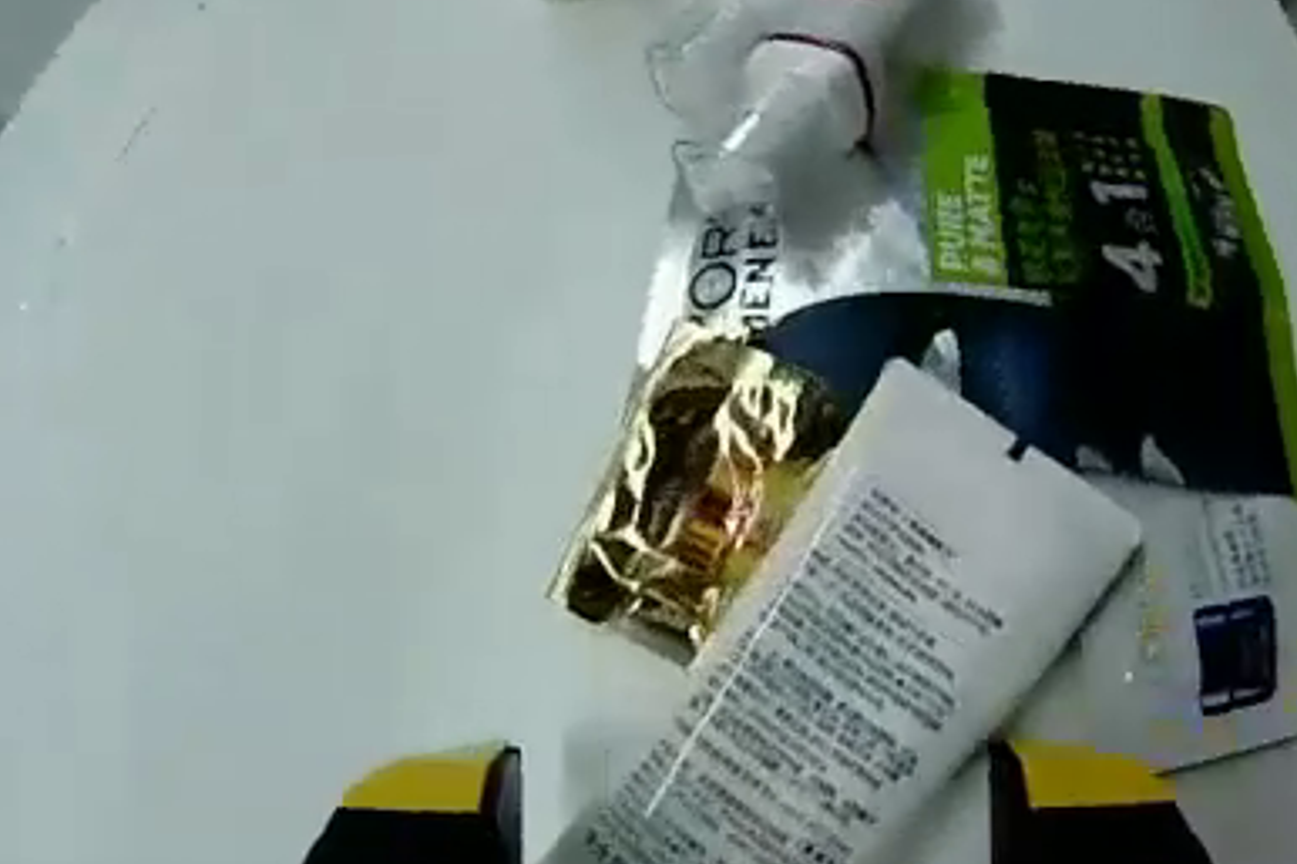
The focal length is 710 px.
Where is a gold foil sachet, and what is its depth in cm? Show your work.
Pixel: (727, 428)
Edges: (603, 622), (773, 357)
Size in the image = √((773 − 603)² + (622 − 357)²) = 315 px
Actual size ≈ 6.4 cm
Distance from the camera = focal length × actual size / size in the image = 710 × 6.4 / 315 = 14.4 cm
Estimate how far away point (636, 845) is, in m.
0.10
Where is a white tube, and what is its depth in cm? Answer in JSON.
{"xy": [939, 566], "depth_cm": 11.9}
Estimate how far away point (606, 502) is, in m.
0.14
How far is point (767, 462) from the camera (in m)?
0.14
